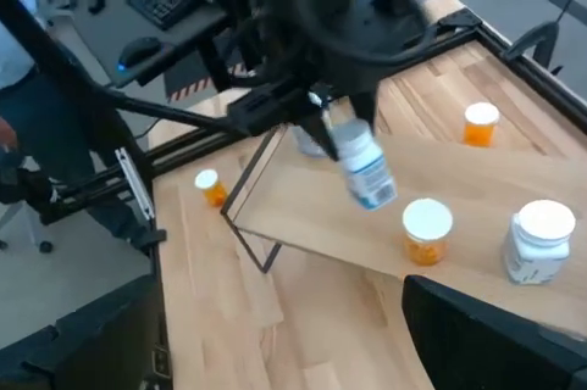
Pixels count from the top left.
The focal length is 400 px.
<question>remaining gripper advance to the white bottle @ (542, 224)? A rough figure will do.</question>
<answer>8 in</answer>
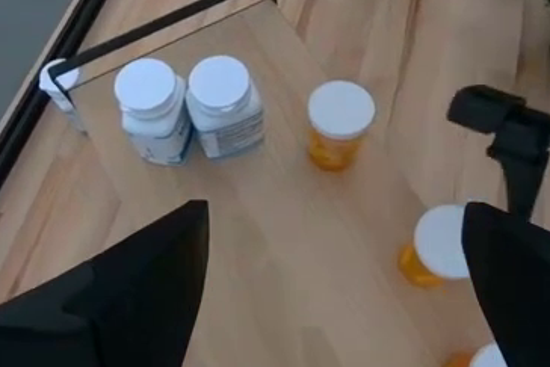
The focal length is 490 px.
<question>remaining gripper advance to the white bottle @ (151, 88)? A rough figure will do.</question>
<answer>8 in</answer>
